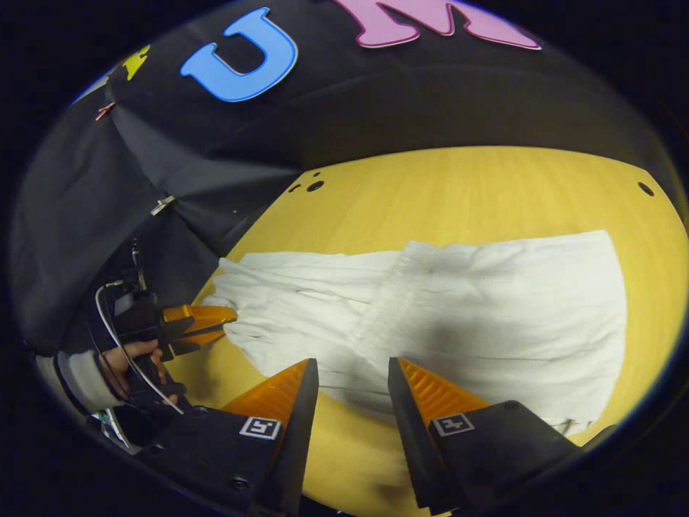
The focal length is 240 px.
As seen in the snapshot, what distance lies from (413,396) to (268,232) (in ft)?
1.885

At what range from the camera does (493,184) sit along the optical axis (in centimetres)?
31.3

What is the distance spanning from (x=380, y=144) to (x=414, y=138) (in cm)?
9.2

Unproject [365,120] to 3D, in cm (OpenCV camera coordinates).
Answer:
(4.7, -36.3, 44.4)

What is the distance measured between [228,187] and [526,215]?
866 millimetres

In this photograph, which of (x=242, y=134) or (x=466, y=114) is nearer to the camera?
(x=466, y=114)

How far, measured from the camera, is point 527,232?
8.92 inches

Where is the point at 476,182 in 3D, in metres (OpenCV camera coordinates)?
(0.232, -0.156, 0.339)

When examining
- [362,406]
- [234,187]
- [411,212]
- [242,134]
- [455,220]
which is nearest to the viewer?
[362,406]

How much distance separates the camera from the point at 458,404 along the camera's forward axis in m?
0.076

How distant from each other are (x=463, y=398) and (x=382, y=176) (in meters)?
0.502

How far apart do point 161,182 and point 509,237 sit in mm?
1057

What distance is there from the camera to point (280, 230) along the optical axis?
557 mm

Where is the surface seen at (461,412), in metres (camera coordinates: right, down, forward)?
(0.051, 0.076, 0.069)

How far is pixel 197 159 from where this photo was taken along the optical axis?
0.593 m

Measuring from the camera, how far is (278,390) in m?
0.099

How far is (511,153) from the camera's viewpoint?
34.6cm

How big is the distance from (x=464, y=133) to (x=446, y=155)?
0.256 feet

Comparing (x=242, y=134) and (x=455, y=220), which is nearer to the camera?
(x=455, y=220)

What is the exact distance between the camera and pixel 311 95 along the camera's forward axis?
0.398 meters

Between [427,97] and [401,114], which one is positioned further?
[401,114]

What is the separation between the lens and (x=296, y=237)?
0.491m

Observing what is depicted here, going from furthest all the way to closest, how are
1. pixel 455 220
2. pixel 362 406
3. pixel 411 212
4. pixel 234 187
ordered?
pixel 234 187 > pixel 411 212 > pixel 455 220 > pixel 362 406
